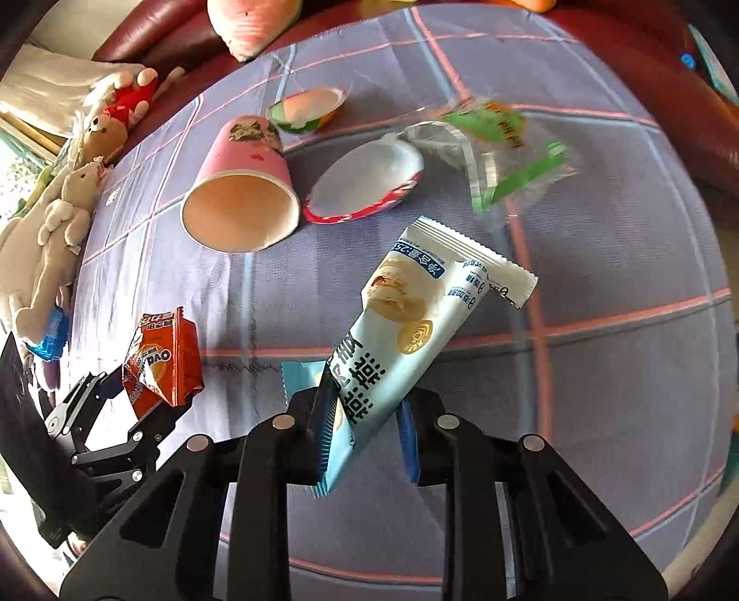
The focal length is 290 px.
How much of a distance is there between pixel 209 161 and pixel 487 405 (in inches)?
8.02

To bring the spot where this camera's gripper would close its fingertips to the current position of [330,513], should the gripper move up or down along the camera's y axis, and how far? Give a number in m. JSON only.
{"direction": "down", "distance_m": 0.089}

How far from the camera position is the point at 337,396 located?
0.102 meters

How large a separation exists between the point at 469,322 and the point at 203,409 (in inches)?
7.30

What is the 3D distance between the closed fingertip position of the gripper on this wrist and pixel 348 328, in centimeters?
3.4

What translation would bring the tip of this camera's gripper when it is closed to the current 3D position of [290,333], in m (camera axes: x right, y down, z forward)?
(-0.045, -0.016, 0.034)

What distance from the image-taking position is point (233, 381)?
168mm

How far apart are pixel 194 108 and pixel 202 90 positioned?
0.277 meters

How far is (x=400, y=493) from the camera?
0.124m

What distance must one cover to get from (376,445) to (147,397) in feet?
0.507

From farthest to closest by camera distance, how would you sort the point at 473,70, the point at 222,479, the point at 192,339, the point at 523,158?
the point at 473,70, the point at 192,339, the point at 523,158, the point at 222,479

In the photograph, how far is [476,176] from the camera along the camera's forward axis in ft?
0.405

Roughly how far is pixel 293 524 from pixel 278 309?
142 millimetres

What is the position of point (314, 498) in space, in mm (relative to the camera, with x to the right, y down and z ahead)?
(-30, 117, 135)

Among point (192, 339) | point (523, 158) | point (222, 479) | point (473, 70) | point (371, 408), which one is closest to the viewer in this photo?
point (222, 479)

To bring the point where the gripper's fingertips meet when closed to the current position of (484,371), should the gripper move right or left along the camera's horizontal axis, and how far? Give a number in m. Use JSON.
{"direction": "right", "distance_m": 0.058}

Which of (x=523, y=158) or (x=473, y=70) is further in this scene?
(x=473, y=70)

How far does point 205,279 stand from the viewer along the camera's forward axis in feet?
0.643

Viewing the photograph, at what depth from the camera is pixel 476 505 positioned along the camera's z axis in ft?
0.150

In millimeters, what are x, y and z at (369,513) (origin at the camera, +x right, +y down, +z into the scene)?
(2, 119, 125)

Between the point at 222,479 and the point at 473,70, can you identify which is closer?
the point at 222,479

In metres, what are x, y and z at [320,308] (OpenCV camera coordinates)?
(-0.026, 0.005, 0.162)

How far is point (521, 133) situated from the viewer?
12.1 cm

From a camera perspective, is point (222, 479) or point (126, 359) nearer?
point (222, 479)

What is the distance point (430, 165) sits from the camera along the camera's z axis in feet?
0.540

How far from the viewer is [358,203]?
0.147 meters

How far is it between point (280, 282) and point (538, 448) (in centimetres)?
16.1
